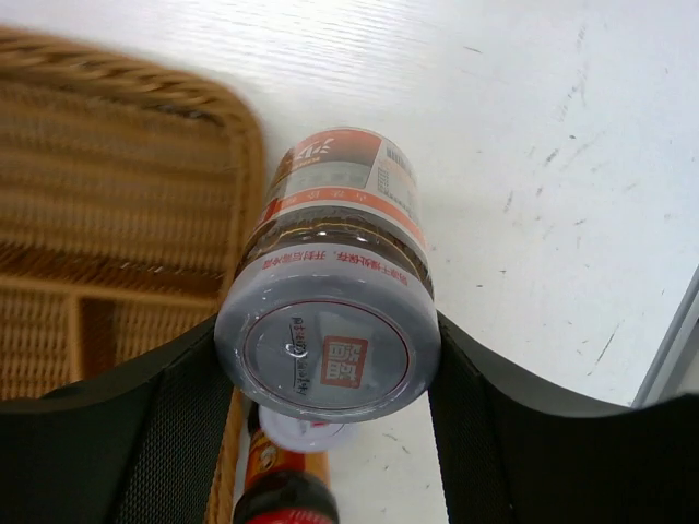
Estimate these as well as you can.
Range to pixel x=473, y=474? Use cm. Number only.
8.7
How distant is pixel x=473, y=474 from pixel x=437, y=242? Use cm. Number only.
25.4
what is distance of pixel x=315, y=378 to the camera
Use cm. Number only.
12.0
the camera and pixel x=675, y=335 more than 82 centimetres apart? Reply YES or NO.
NO
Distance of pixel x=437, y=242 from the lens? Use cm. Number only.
32.9
